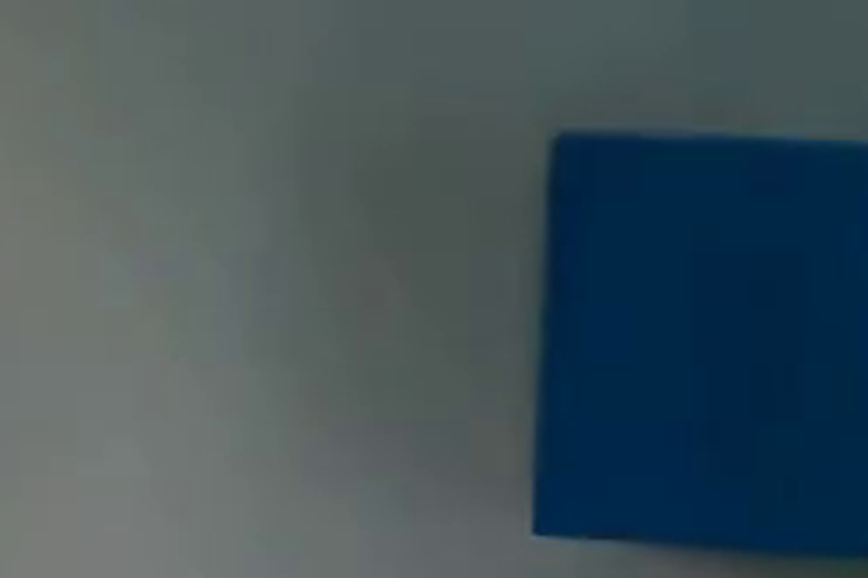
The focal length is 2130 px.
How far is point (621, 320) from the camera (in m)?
0.261
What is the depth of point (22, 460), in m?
0.322
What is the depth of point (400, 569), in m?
0.312
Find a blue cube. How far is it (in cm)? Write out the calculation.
Location: (747, 345)
Edges: (734, 551), (751, 138)
Size in the image = √((751 − 734)² + (551 − 138)²) = 413 px
Real size ≈ 5.1 cm
Distance = focal length × real size ÷ size in the image = 2130 × 5.1 ÷ 413 = 26.3 cm
